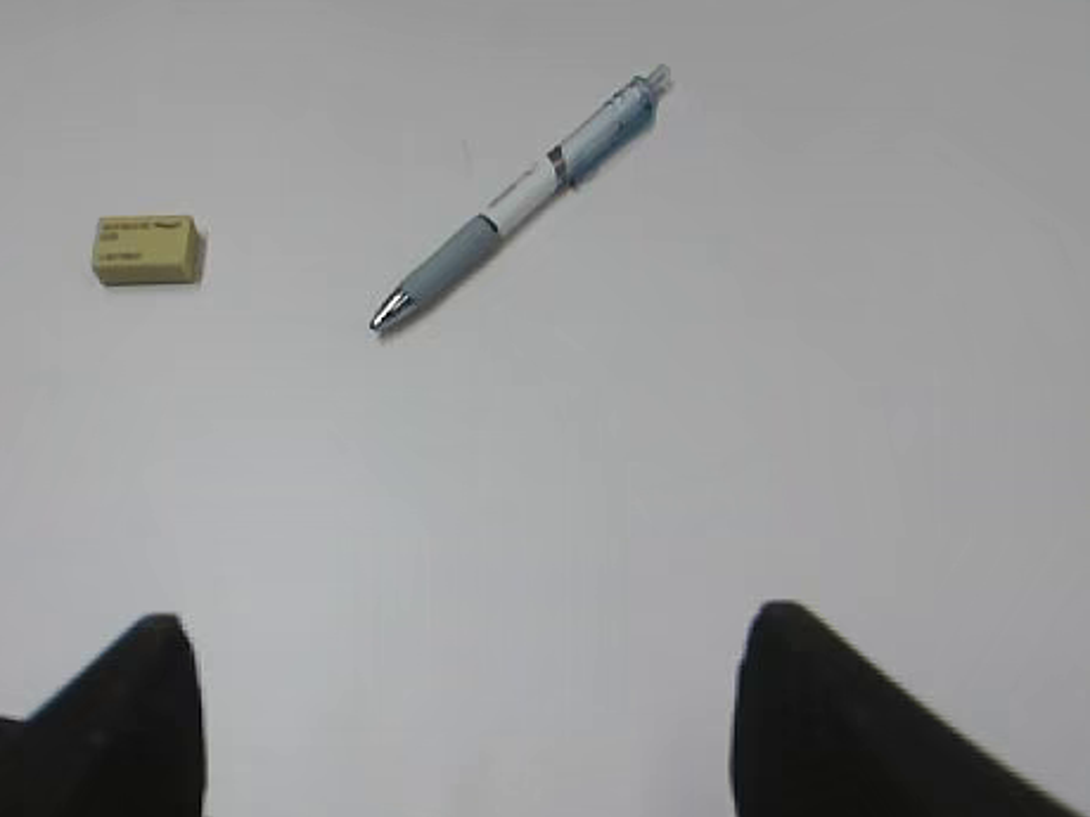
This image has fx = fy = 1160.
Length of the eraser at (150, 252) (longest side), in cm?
It's about 3.6 cm long.
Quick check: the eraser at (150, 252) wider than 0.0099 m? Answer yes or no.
Yes
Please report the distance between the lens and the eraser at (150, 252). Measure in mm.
About 385 mm.
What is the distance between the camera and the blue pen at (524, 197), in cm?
I'd estimate 38.9 cm.
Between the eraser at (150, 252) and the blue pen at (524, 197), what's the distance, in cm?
~12.5 cm
